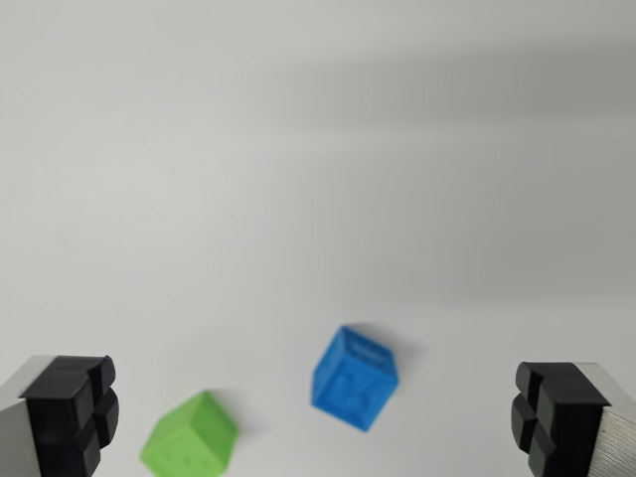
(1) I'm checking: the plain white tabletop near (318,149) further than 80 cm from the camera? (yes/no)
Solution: No.
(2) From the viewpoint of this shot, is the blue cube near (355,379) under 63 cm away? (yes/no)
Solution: Yes.
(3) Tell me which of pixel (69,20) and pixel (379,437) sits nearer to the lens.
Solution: pixel (69,20)
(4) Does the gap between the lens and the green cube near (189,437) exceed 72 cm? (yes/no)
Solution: No.
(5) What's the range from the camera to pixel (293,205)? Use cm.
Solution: 42.4
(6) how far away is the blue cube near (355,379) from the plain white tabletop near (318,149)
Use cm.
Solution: 18.9
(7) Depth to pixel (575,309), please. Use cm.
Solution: 44.4
